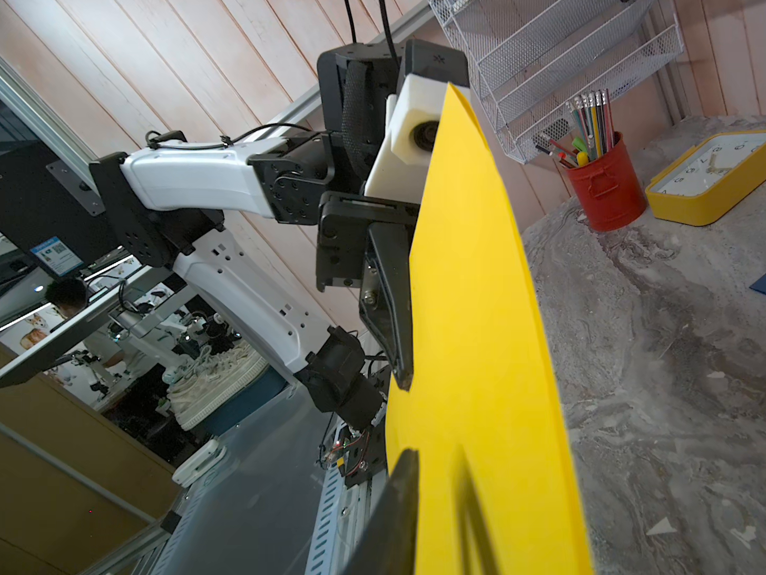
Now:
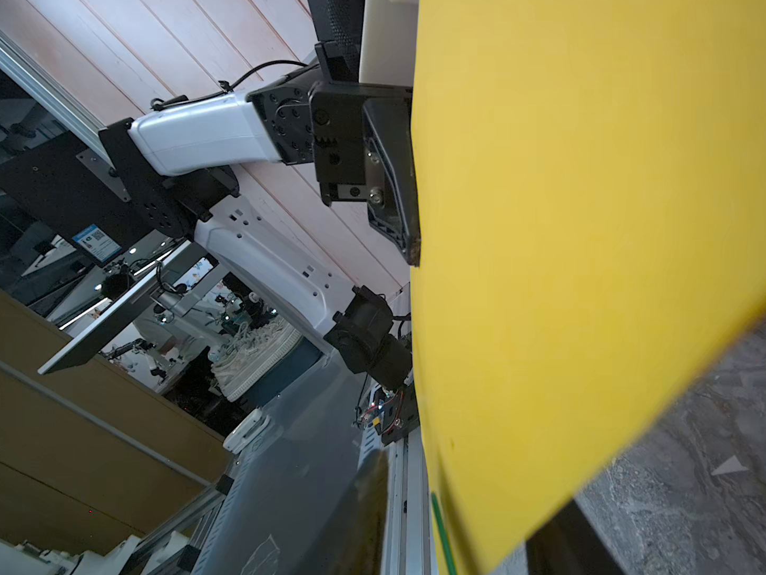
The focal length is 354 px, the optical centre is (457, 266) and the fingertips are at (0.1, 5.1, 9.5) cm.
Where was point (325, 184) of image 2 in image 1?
[321, 278]
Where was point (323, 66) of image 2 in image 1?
[327, 152]
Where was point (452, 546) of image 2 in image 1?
out of view
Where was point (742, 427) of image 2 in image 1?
[673, 490]
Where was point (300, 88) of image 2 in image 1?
[301, 165]
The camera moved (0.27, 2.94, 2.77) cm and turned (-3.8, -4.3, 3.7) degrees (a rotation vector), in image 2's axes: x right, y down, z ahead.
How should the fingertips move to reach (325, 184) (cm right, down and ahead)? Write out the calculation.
In image 1: (321, 278)
Lens distortion: small, but non-square pixels can throw off triangulation
Depth ≈ 20.8 cm
Right of the camera ≈ -7.8 cm
Down from the camera ≈ -4.5 cm
From the fingertips = (right, down, depth) - fingertips = (-7.8, -4.5, 20.8) - (0.1, 5.1, 9.5) = (-7.9, -9.6, 11.3) cm
If I closed now, would that point be between the fingertips? no
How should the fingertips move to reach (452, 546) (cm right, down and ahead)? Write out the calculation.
In image 1: out of view, so can't triangulate
Depth ≈ 9.7 cm
Right of the camera ≈ -0.1 cm
Down from the camera ≈ 7.2 cm
From the fingertips = (right, down, depth) - fingertips = (-0.1, 7.2, 9.7) - (0.1, 5.1, 9.5) = (-0.2, 2.1, 0.2) cm
If I closed now, would that point be between the fingertips? no
